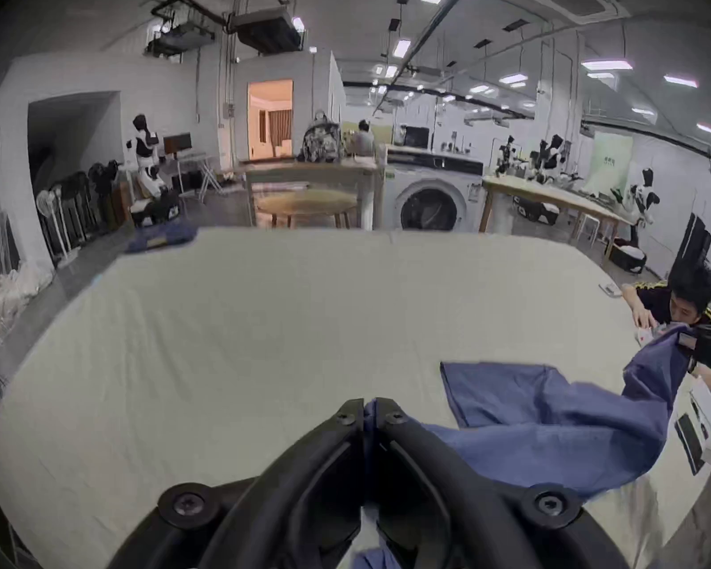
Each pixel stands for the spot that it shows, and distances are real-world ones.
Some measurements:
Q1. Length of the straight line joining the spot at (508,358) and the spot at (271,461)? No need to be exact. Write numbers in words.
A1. Forty-three centimetres.

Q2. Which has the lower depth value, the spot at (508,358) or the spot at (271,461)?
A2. The spot at (271,461).

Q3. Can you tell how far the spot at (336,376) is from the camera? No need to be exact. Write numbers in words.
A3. Thirty-eight centimetres.

